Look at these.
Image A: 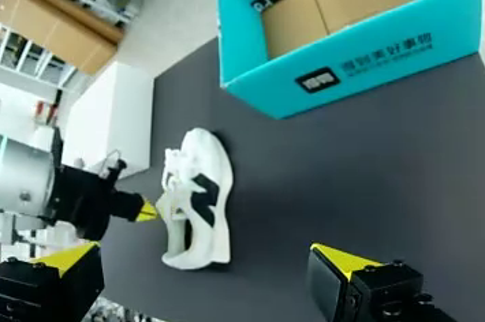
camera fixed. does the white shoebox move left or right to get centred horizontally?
right
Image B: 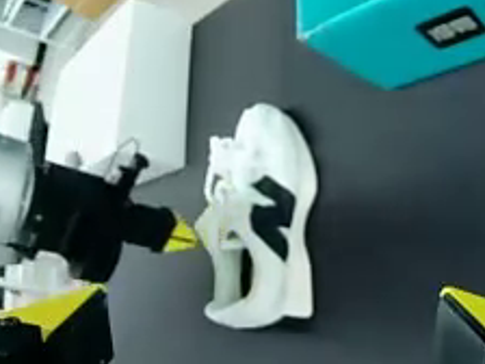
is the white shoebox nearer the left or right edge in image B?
left
